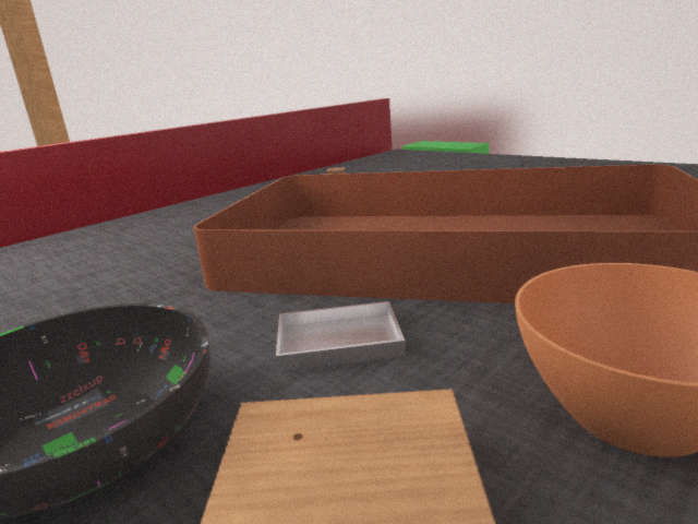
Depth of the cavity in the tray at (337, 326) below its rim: 1 centimeter
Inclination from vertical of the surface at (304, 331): 90°
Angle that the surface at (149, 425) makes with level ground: 86°
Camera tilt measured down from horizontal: 21°
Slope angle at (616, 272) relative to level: 82°
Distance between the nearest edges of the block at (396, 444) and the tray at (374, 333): 6 centimeters
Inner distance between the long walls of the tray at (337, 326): 5 centimeters
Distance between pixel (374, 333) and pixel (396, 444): 13 centimeters
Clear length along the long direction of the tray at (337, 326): 7 centimeters
